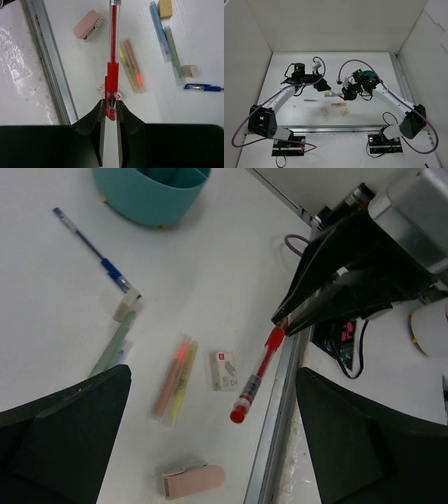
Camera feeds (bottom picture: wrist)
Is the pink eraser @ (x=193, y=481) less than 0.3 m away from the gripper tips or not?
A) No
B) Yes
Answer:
B
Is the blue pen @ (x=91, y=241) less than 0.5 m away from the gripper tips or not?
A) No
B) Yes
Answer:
B
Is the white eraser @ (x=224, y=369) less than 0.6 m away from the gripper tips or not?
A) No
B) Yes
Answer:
B
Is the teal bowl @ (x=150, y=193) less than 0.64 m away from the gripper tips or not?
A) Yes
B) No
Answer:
A
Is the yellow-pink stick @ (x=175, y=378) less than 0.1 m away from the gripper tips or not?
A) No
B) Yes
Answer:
A
